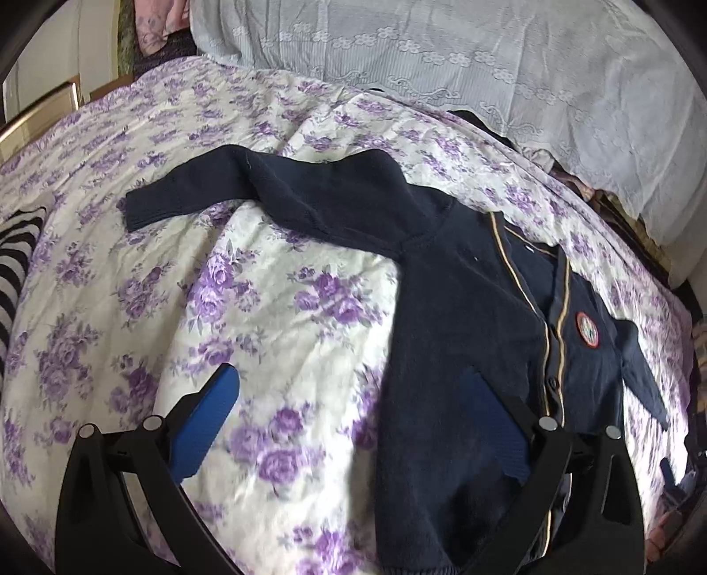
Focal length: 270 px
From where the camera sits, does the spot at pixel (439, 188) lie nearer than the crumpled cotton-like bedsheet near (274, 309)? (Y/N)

N.

